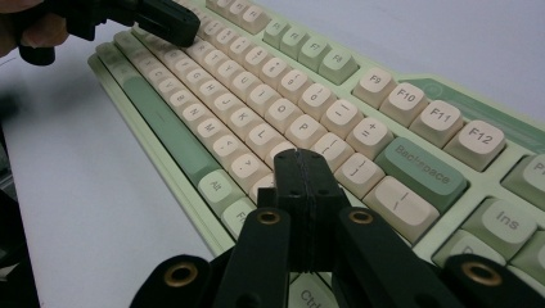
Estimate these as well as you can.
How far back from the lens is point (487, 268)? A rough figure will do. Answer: Maybe 5cm.
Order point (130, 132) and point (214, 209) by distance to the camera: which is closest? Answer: Looks like point (214, 209).
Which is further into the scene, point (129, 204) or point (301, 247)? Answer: Point (129, 204).
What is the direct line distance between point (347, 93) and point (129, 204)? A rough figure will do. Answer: Close to 16cm.
